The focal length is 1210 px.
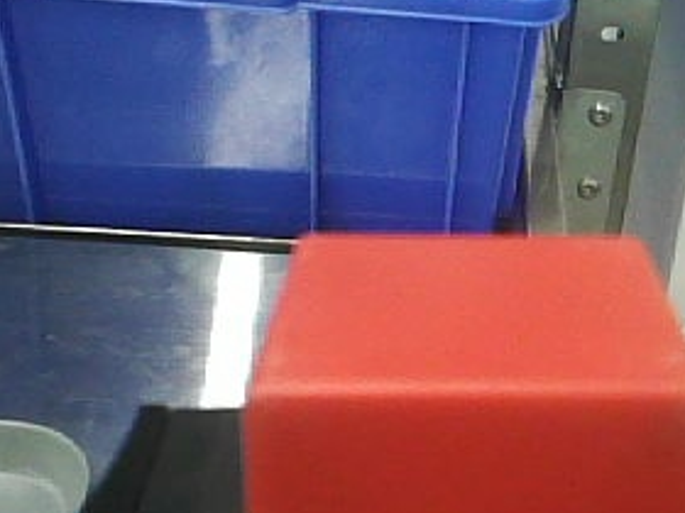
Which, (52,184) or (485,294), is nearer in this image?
(485,294)

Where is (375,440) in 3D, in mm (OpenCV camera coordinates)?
(2, 12, 80)

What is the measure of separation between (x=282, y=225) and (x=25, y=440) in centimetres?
19.5

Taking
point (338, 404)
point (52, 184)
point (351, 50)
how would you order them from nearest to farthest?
point (338, 404), point (351, 50), point (52, 184)

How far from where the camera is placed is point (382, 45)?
51.9cm

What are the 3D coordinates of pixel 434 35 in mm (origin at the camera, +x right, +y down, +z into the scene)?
(39, -95, 513)

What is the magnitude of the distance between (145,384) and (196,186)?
0.412 feet

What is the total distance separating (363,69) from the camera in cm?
52.8

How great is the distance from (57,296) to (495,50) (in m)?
0.217

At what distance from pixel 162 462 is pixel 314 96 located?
0.449 metres

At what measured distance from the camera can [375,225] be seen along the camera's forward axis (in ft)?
1.949

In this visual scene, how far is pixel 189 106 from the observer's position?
0.552 m

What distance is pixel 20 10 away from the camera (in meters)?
0.524

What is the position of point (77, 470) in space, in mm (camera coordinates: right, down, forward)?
(-88, 71, 426)

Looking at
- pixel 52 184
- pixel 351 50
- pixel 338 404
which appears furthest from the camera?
pixel 52 184

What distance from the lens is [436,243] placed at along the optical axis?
10.6cm

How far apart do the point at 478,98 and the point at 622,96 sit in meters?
0.172

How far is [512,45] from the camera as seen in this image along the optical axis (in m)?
0.517

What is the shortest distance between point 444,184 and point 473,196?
0.016 m

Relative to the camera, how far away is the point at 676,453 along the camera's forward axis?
0.266ft

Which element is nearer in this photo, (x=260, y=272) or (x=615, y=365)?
(x=615, y=365)

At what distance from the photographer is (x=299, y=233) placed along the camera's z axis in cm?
59.8
